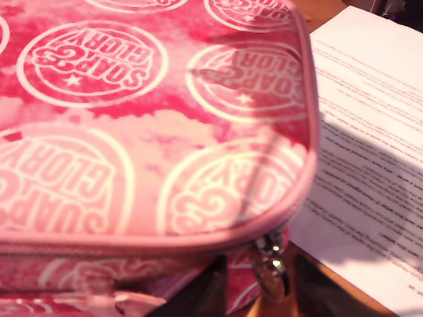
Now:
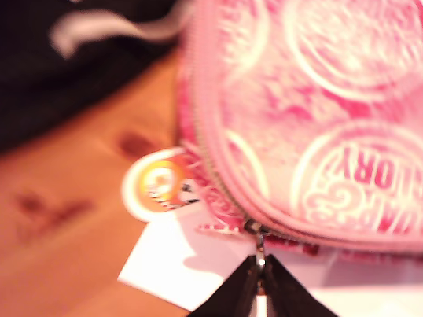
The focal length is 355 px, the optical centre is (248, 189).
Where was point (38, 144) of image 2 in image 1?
out of view
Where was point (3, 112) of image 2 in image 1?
out of view
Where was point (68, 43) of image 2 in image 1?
out of view
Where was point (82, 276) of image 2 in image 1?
out of view
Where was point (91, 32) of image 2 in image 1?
out of view
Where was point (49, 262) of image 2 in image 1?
out of view
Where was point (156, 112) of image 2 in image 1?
out of view
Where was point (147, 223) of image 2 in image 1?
out of view
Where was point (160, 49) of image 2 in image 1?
out of view
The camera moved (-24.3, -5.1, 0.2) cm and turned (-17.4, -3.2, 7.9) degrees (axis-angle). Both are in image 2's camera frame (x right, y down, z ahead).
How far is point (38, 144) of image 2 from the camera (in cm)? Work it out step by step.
Same point in image 1: out of view, so can't triangulate
Estimated depth: about 22.6 cm
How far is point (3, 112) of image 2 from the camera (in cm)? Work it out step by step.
Same point in image 1: out of view, so can't triangulate
Estimated depth: about 20.5 cm
